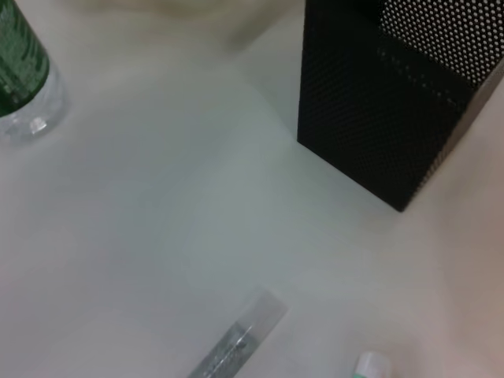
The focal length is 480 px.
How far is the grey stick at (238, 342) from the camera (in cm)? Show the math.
Physical span ~ 1.6 cm
Endpoints: (226, 332), (252, 354)
Apparent span = sqrt((252 - 226)**2 + (354 - 332)**2) = 34 px
Distance from the camera = focal length * physical span / apparent span = 480 * 1.6 / 34 = 22.6 cm
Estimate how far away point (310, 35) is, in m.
0.20
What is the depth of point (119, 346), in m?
0.23
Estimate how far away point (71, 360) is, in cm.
23.0
